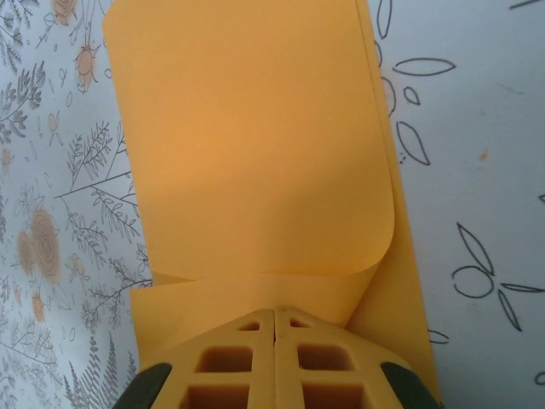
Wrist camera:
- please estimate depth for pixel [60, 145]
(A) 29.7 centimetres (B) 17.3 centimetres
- B
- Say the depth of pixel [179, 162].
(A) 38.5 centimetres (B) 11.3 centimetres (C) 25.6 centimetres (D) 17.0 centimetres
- B
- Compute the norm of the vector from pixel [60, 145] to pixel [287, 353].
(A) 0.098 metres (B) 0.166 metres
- B
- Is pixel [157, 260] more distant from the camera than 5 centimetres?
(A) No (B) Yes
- B
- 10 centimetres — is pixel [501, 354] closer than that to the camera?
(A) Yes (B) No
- A
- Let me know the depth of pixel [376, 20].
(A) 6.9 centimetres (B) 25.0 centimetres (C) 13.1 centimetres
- A
